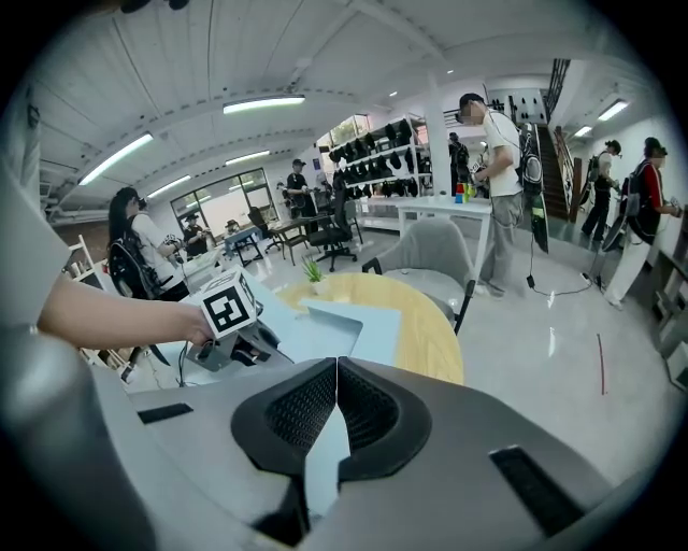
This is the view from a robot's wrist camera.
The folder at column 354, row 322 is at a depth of thirty-one centimetres.
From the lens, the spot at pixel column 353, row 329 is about thirty-two centimetres away.
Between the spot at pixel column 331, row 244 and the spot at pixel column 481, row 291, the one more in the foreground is the spot at pixel column 481, row 291.
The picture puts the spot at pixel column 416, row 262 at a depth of eighty-six centimetres.
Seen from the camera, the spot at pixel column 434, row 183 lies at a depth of two hundred eighteen centimetres.
